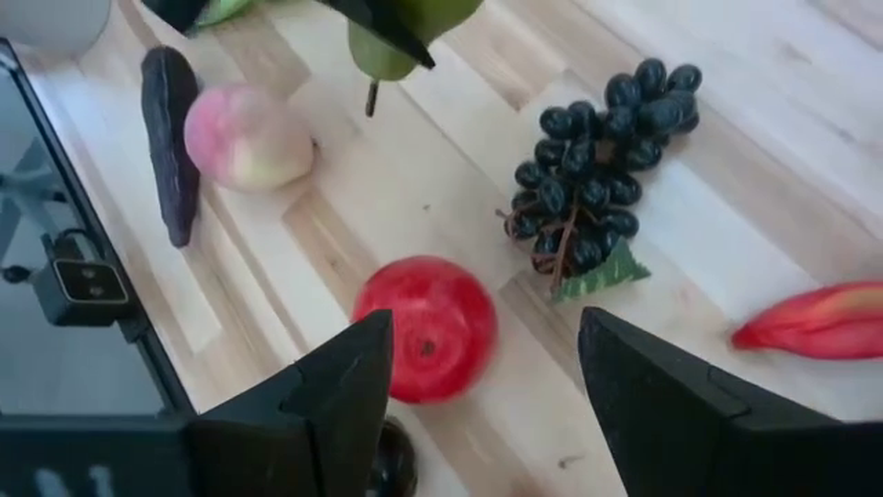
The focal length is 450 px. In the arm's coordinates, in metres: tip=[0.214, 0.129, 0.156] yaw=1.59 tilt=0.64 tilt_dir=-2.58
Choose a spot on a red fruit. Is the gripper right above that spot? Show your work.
Red fruit: at (436, 298)
Going straight down, the gripper lands at: (571, 329)
Offset right in the picture ≈ -0.058 m
Offset up in the picture ≈ 0.015 m
Picture right, in the arm's axes = (cos(yaw), sin(yaw)) = (cos(1.59), sin(1.59)) = (-0.019, 1.000)
Picture up, in the arm's axes = (-sin(yaw), cos(yaw)) = (-1.000, -0.019)
Move = offset right * picture right + offset up * picture up = -0.058 * (-0.019, 1.000) + 0.015 * (-1.000, -0.019) = (-0.014, -0.058) m
Target = tip + move = (0.214, 0.129) + (-0.014, -0.058) = (0.200, 0.071) m
Length of the move = sqrt((-0.014)^2 + (-0.058)^2) = 0.060 m
Lined up (within 0.02 m)? 0.060 >= 0.02, so no
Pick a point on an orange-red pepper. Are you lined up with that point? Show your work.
Orange-red pepper: at (822, 325)
Going straight down, the gripper lands at: (571, 329)
Offset right in the picture ≈ 0.116 m
Offset up in the picture ≈ 0.002 m
Picture right, in the arm's axes = (cos(yaw), sin(yaw)) = (cos(1.59), sin(1.59)) = (-0.019, 1.000)
Picture up, in the arm's axes = (-sin(yaw), cos(yaw)) = (-1.000, -0.019)
Move = offset right * picture right + offset up * picture up = 0.116 * (-0.019, 1.000) + 0.002 * (-1.000, -0.019) = (-0.004, 0.116) m
Target = tip + move = (0.214, 0.129) + (-0.004, 0.116) = (0.210, 0.245) m
Length of the move = sqrt((-0.004)^2 + 0.116^2) = 0.116 m
Lined up (within 0.02 m)? 0.116 >= 0.02, so no
